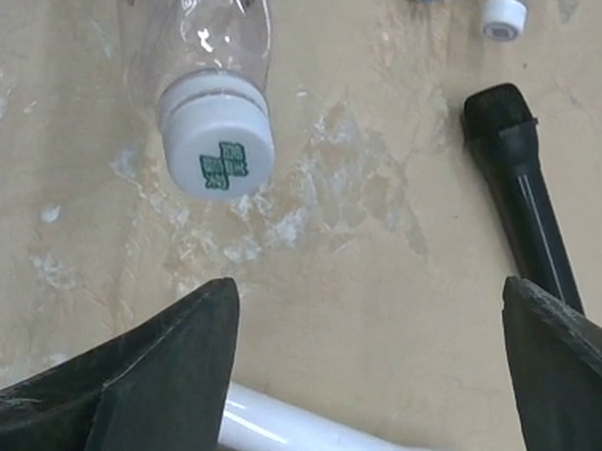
### How far off is the spot at (x=171, y=339) from whoever took this picture?
a) 190 mm
b) 605 mm
c) 107 mm
d) 339 mm
c) 107 mm

### For this image, determine the depth of the spot at (x=81, y=60).
a) 356 mm
b) 538 mm
c) 236 mm
a) 356 mm

### If I drew a straight line from the spot at (x=328, y=160) to the spot at (x=493, y=242), how long would it be?
a) 202 mm
b) 137 mm
b) 137 mm

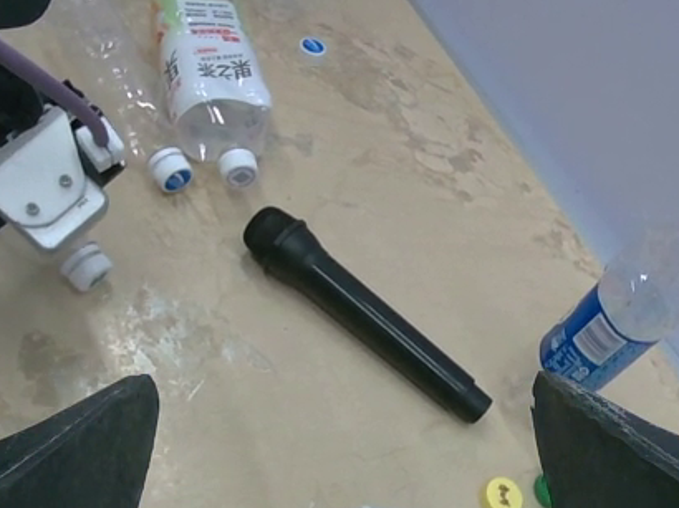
### How far off is the spot at (x=100, y=33) from whoever took this picture?
a) 407 mm
b) 656 mm
b) 656 mm

### For this image, determine the depth of the spot at (x=229, y=462).
a) 2028 mm
b) 929 mm
c) 426 mm
d) 4427 mm
c) 426 mm

### If I drew a straight line from the spot at (x=628, y=275) to the spot at (x=171, y=126), how long would it be?
a) 771 mm
b) 374 mm
c) 181 mm
d) 88 mm
b) 374 mm

